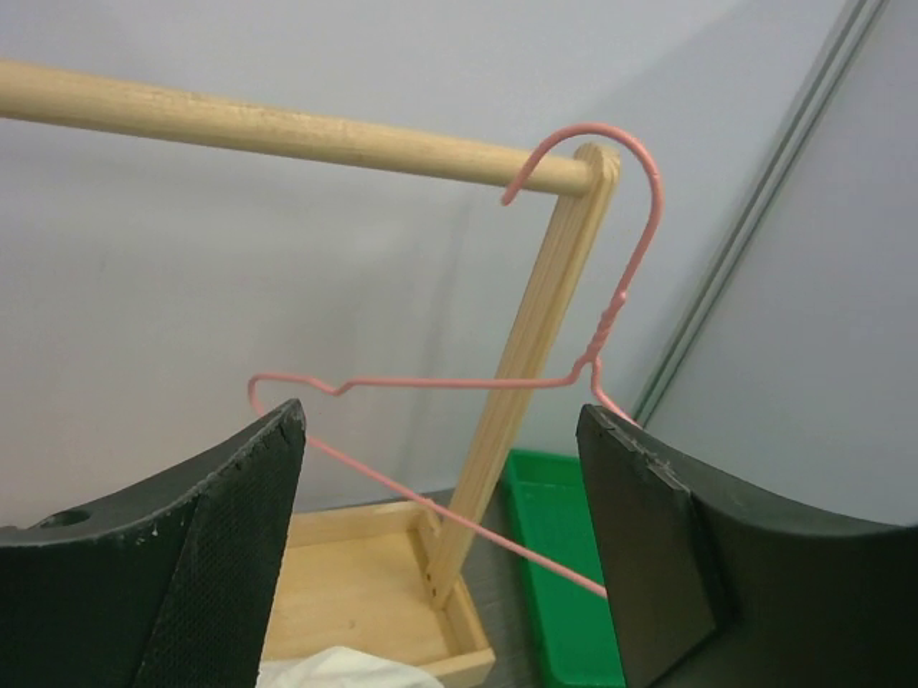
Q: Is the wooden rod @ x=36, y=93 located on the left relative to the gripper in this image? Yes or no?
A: yes
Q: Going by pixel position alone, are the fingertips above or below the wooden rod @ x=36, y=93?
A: below
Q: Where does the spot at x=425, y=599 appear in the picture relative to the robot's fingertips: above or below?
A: below
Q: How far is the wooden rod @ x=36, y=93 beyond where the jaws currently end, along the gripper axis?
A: 19.3 cm
